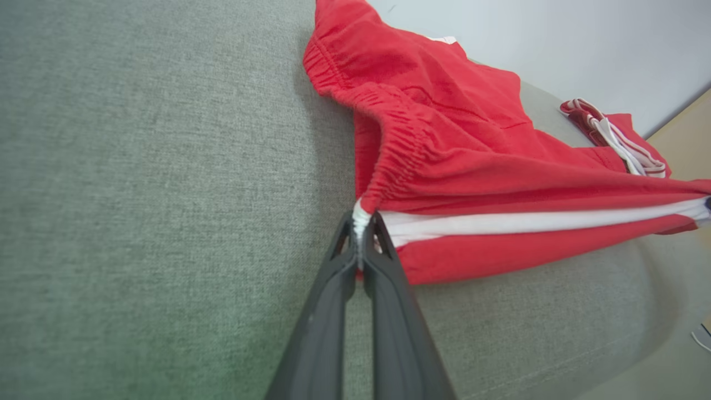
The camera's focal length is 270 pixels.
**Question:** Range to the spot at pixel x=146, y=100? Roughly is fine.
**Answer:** around 12 cm

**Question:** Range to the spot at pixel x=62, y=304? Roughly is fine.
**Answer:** around 8 cm

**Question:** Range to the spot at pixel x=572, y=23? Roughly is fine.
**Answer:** around 63 cm

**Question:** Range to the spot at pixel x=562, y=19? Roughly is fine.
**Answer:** around 62 cm

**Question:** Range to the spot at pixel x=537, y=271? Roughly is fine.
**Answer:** around 17 cm

